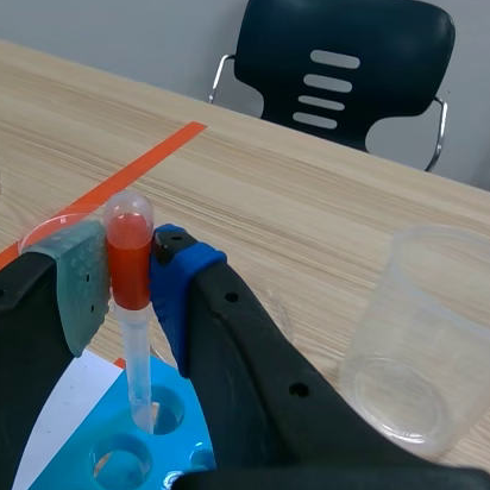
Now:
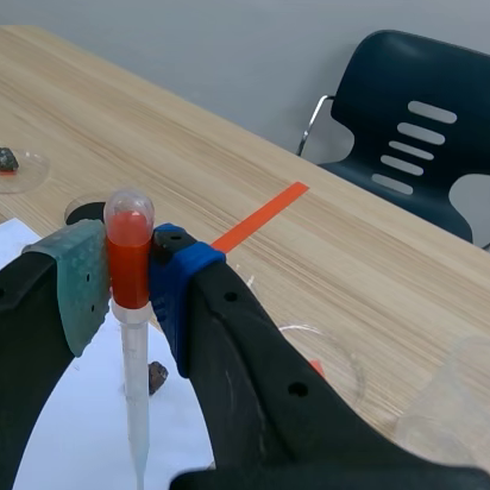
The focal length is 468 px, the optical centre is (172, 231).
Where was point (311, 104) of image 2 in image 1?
[212, 66]
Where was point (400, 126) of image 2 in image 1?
[306, 78]
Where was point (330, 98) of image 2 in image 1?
[230, 57]
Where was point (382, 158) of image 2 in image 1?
[294, 116]
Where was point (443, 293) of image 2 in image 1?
[372, 214]
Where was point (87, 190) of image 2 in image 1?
out of view
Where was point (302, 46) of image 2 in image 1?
[194, 7]
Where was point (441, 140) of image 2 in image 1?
[349, 88]
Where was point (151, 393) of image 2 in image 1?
out of view
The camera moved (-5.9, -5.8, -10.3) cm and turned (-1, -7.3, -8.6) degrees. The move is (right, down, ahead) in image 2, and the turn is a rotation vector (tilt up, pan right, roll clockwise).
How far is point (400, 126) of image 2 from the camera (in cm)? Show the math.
Same point in image 1: (306, 78)
Lens distortion: small
Without the rotation = (306, 78) rotated by (1, 7.3, 8.6) degrees = (398, 89)
Disparity in y = 89 - 126 = -37 px
Pixels from centre = 89 - 231 = -142 px
Depth = (focal length * move down - pixels from centre * move ahead) / disparity = (468 * (-5.8) - (-142) * (-10.3)) / (-37) = (-2714.4 - 1462.6) / (-37) = -4177 / (-37) = 112.9 cm
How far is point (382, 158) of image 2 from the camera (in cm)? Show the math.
Same point in image 1: (294, 116)
Lens distortion: small
Without the rotation = (294, 116) rotated by (1, 7.3, 8.6) degrees = (378, 127)
Disparity in y = 127 - 158 = -31 px
Pixels from centre = 127 - 231 = -104 px
Depth = (focal length * move down - pixels from centre * move ahead) / disparity = (468 * (-5.8) - (-104) * (-10.3)) / (-31) = (-2714.4 - 1071.2) / (-31) = -3785.6 / (-31) = 122.1 cm
